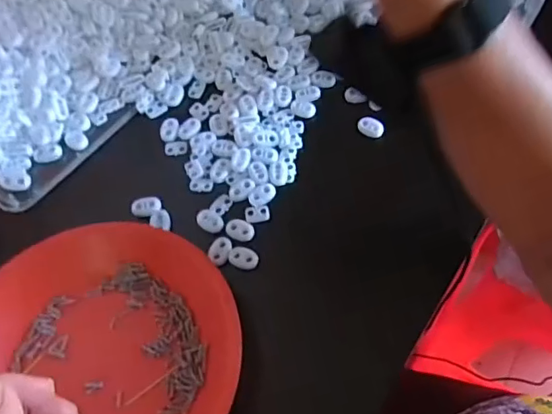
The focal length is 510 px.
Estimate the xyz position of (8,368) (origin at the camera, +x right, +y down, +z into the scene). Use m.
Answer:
(-0.182, 0.111, 0.375)

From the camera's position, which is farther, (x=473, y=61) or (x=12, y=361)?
(x=12, y=361)

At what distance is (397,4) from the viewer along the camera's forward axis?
0.240 metres

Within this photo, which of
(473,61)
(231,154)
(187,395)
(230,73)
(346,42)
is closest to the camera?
(473,61)

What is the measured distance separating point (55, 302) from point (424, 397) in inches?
22.07

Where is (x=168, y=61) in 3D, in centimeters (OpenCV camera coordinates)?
(-9.7, -13.5, 48.9)

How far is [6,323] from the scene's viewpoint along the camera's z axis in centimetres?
38.4

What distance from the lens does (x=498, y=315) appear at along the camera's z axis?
695mm

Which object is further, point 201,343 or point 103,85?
point 103,85

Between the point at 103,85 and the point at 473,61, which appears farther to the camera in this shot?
the point at 103,85

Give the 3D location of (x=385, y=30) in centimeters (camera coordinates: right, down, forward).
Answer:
(5.6, -9.0, 25.5)

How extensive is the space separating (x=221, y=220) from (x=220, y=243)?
21 mm

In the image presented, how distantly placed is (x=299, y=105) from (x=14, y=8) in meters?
0.266

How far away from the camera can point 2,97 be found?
464 millimetres

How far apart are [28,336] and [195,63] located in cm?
26.7

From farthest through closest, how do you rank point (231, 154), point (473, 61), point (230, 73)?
point (230, 73)
point (231, 154)
point (473, 61)

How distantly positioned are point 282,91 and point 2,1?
258mm

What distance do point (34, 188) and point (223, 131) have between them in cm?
16.1

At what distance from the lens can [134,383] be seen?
1.178 feet

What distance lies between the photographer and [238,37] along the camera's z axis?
49.3cm

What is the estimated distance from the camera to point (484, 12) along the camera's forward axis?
0.237m

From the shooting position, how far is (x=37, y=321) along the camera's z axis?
390mm

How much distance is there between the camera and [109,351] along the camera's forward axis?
37.2 cm
